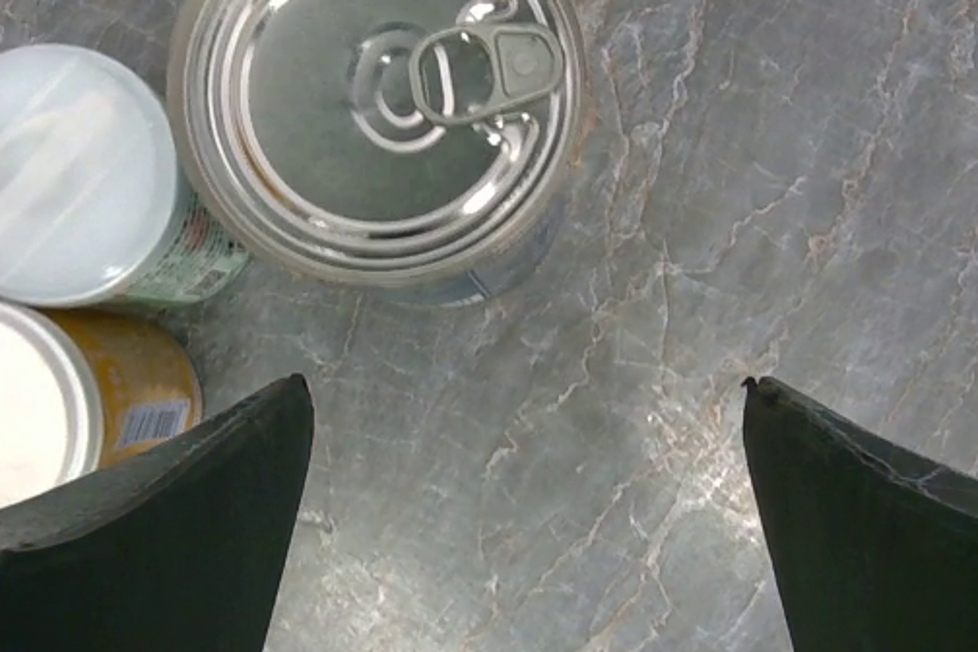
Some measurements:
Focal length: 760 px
Prompt: To pass between the white-lidded can at pixel (57, 198) and the wide can at pixel (375, 74) without going around either, which side of the wide can at pixel (375, 74) should the fingers skim past, right or left? Return JSON.
Response: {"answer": "left"}

Prompt: If the wide can at pixel (375, 74) were stacked directly on top of the white-lidded can at pixel (57, 198), which way would the wide can at pixel (375, 74) have to shift sideways in the image: left or right? Return JSON.
Response: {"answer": "left"}

